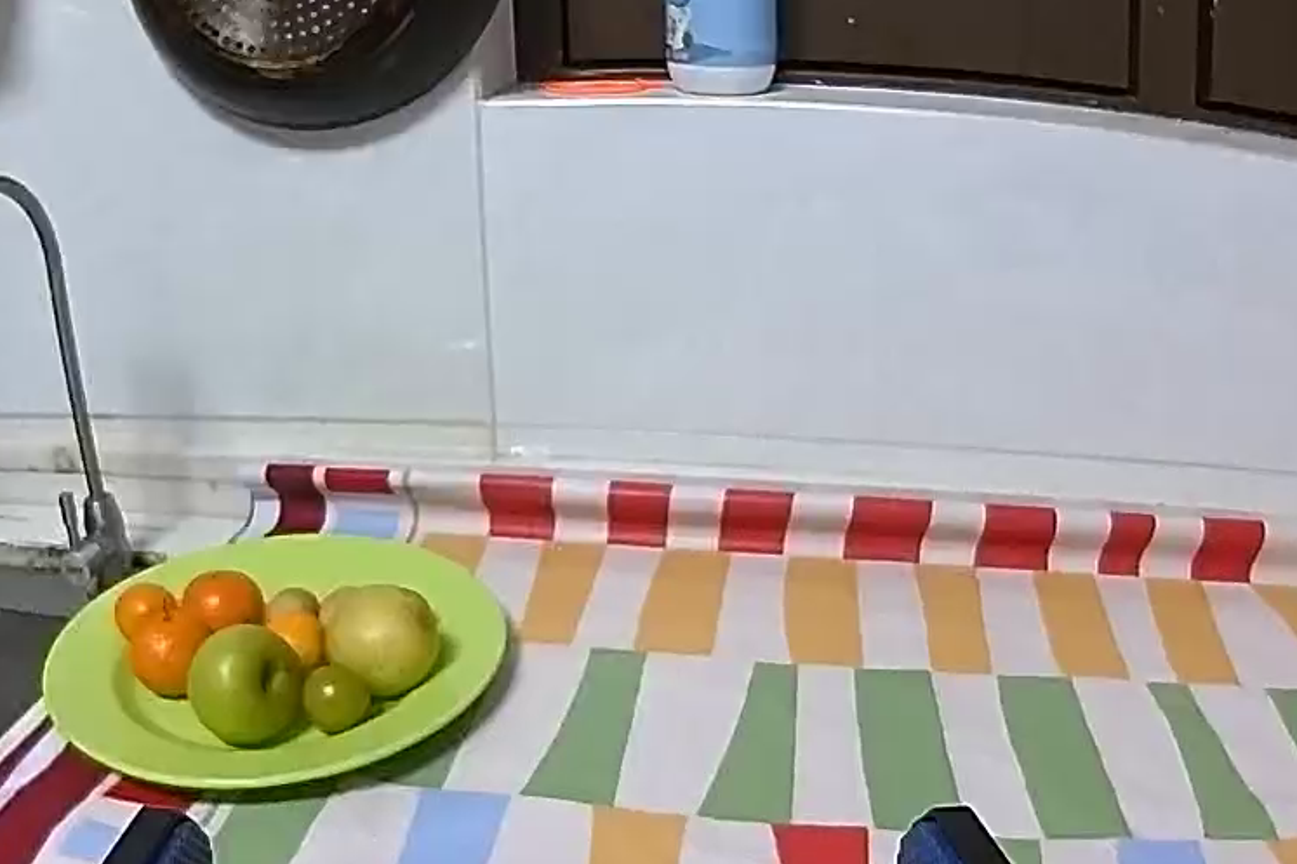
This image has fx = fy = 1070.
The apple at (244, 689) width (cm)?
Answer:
5.0 cm
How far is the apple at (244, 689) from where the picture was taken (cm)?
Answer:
41.6 cm
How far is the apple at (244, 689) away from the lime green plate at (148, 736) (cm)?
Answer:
5.5 cm
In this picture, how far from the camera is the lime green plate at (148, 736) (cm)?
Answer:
42.8 cm
